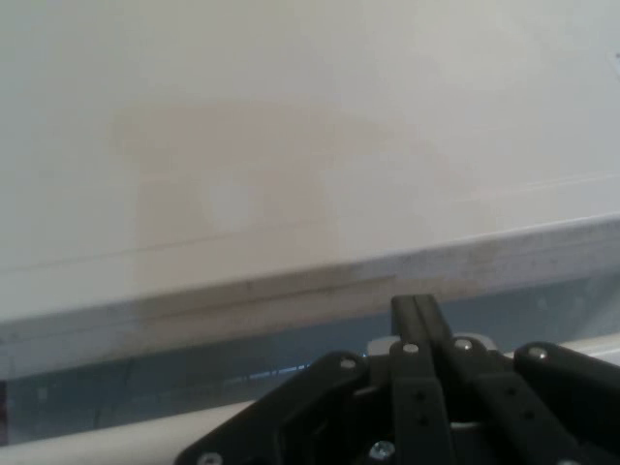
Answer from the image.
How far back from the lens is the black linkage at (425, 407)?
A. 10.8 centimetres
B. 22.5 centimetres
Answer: A
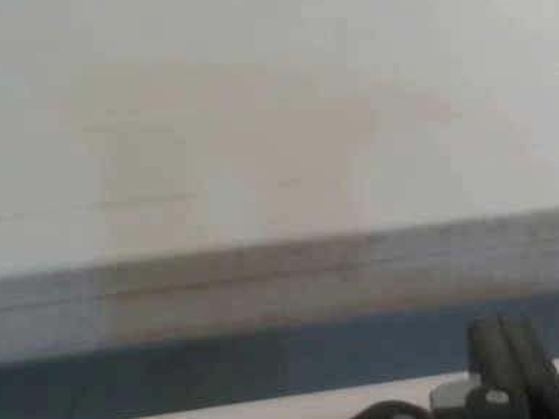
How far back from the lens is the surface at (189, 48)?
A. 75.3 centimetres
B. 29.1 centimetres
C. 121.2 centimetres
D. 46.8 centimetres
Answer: B
